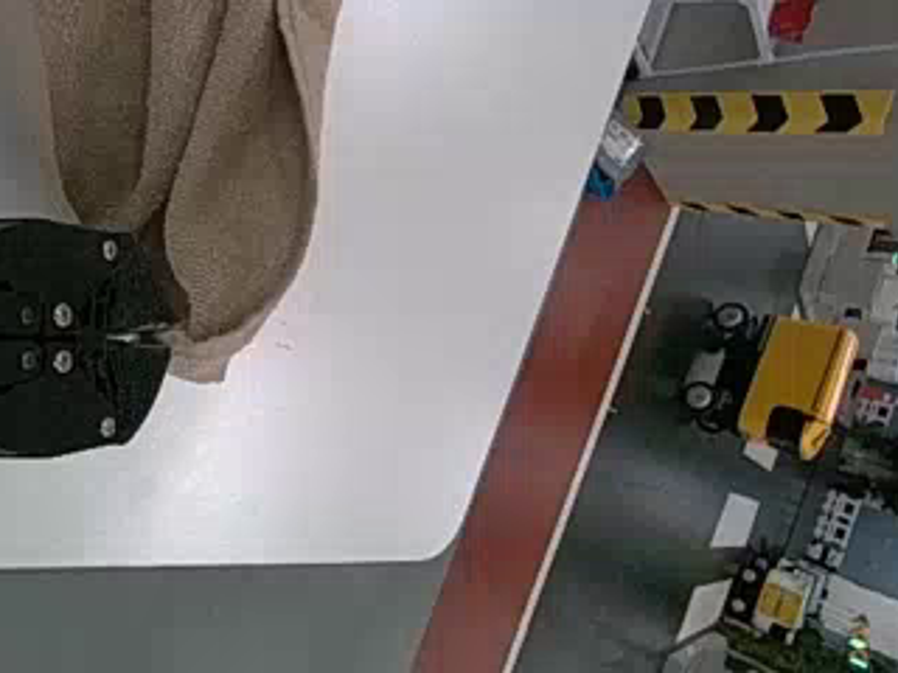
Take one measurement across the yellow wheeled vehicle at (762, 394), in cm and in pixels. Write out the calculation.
Actual size: about 74.2 cm
Edges: (749, 439), (785, 318)
Apparent size = sqrt((785 - 749)^2 + (439 - 318)^2) = 126 px
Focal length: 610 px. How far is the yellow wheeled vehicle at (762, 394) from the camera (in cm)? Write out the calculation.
Depth = focal length * actual size / apparent size = 610 * 74.2 / 126 = 359.2 cm
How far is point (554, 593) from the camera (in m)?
3.063
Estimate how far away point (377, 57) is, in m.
0.361
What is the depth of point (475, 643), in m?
2.548
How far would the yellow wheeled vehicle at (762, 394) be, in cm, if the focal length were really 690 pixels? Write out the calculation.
Depth = focal length * actual size / apparent size = 690 * 74.2 / 126 = 406.3 cm
